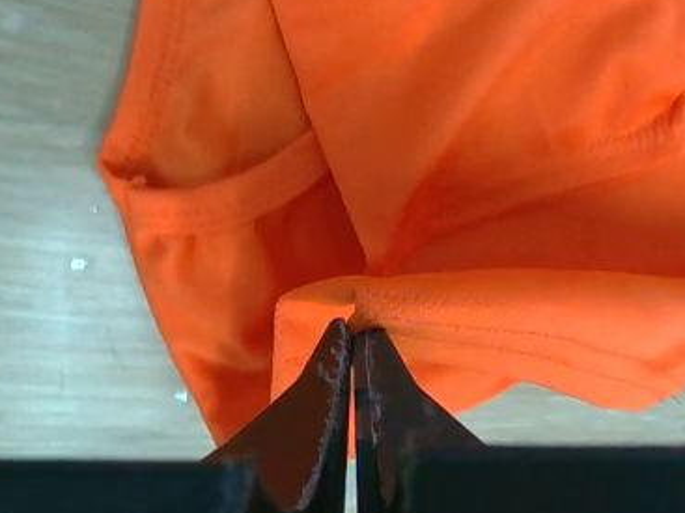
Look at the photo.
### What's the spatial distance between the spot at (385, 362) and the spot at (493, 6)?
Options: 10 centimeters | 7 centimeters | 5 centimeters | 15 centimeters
15 centimeters

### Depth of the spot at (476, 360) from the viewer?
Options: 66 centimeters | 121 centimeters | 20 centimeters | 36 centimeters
20 centimeters

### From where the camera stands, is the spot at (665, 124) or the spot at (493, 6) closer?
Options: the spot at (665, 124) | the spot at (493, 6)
the spot at (493, 6)

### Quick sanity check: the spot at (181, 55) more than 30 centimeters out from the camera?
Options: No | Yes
No

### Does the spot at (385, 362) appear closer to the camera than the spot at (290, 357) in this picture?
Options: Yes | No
Yes

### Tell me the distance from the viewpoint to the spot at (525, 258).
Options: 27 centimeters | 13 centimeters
27 centimeters

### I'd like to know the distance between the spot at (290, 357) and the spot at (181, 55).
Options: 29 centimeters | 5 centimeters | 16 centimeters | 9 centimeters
9 centimeters

